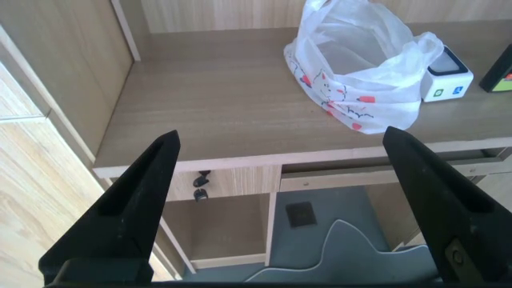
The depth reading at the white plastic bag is 60.5 cm.
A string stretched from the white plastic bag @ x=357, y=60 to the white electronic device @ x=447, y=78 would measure 18.5 cm.
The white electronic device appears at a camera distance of 51.1 cm.
